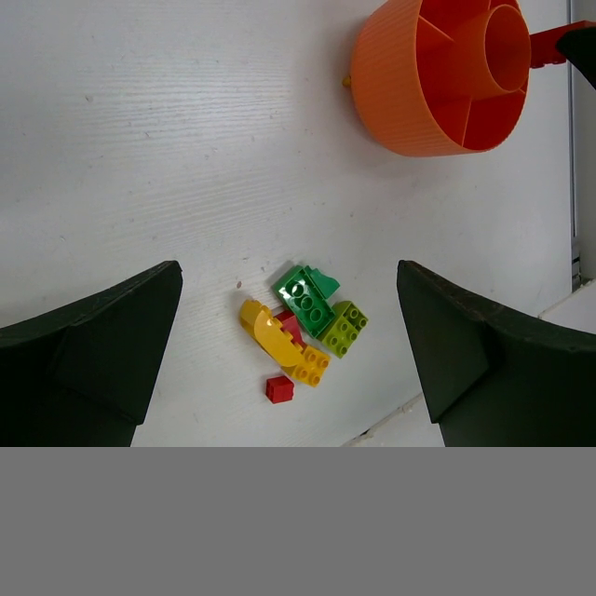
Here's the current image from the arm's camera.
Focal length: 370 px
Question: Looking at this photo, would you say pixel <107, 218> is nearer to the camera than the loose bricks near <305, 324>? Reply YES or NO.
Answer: YES

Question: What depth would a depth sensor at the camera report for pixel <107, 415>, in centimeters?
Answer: About 9.6 cm.

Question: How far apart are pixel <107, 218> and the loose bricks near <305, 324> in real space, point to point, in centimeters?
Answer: 18.6 cm

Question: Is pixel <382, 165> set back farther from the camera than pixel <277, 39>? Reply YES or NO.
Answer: YES

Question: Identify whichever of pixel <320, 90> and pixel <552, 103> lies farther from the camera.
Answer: Pixel <552, 103> is the more distant one.

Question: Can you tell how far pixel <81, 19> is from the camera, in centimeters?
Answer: Pixel <81, 19> sits about 23.1 cm away.

